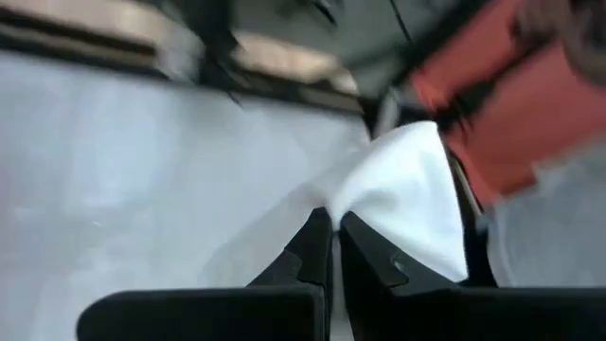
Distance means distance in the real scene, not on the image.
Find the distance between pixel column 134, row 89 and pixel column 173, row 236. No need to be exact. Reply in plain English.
Estimated: 28 cm.
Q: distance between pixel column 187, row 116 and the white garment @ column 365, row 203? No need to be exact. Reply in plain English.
51 cm or so.
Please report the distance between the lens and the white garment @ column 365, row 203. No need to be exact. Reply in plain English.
Its depth is about 12 cm.
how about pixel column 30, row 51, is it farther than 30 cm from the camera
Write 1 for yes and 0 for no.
1
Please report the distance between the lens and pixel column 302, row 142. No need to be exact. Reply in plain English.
64 cm, roughly.
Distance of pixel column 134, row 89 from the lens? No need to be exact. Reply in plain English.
Estimated at 54 cm.
